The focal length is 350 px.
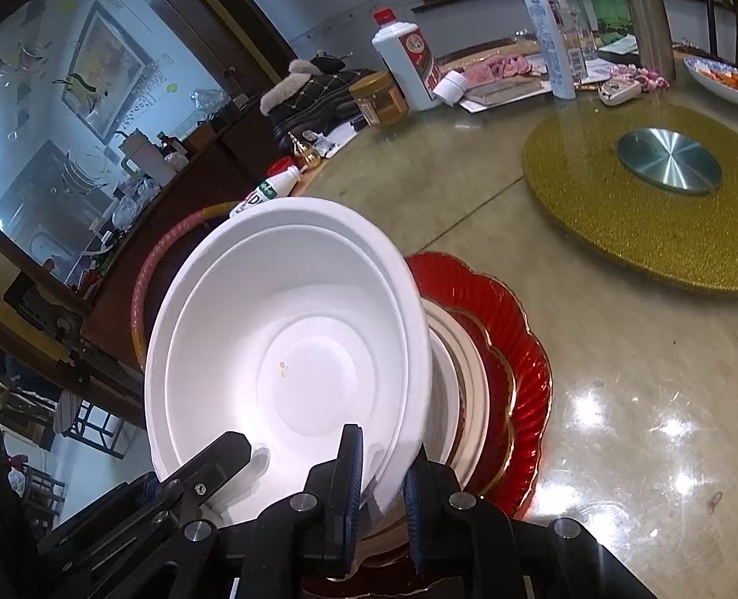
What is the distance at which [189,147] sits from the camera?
45.38 inches

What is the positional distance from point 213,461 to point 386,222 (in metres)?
0.32

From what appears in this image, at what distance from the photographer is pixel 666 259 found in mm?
185

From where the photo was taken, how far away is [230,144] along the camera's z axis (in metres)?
1.24

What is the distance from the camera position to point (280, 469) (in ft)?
0.51

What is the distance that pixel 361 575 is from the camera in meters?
0.12

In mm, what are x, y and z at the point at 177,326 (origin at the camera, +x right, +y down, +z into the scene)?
(-102, 11, 164)

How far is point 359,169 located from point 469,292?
37.6 centimetres

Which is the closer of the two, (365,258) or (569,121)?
(365,258)

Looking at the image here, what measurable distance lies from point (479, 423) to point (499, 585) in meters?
0.09

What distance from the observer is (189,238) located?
3.597 feet

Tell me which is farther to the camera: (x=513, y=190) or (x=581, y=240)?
(x=513, y=190)

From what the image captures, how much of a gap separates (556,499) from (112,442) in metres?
2.69

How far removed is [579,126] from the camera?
313mm

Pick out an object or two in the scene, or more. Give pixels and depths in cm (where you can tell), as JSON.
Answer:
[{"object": "round glass-topped table", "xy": [649, 408]}, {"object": "gold turntable", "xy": [661, 205]}, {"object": "red scalloped plate", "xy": [513, 340], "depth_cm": 15.8}]

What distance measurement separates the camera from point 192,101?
118.6 cm

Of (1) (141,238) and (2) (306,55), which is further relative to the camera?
(2) (306,55)

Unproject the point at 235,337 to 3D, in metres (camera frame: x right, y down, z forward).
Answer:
(-0.073, 0.019, 0.179)
